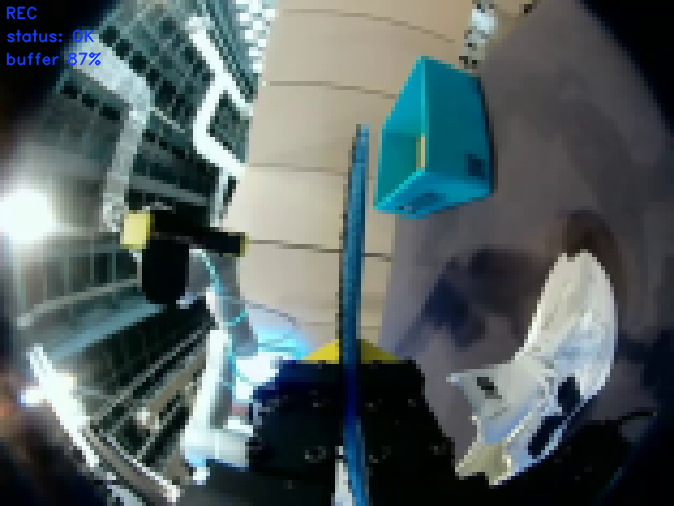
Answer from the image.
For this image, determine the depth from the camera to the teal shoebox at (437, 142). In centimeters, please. 30.1 centimeters
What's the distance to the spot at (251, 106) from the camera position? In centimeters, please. 503.0 centimeters
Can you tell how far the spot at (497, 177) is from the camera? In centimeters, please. 30.7 centimeters
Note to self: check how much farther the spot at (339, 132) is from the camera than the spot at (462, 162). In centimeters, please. 133.6 centimeters
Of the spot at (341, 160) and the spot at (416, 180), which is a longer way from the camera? the spot at (341, 160)
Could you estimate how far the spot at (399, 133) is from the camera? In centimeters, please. 63.5 centimeters
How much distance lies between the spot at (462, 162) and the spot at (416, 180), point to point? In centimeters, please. 8.8 centimeters
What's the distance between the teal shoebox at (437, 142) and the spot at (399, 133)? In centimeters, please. 40.6 centimeters
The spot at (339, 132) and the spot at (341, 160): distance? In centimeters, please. 25.4 centimeters
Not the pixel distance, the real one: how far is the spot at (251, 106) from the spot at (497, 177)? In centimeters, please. 728.8 centimeters
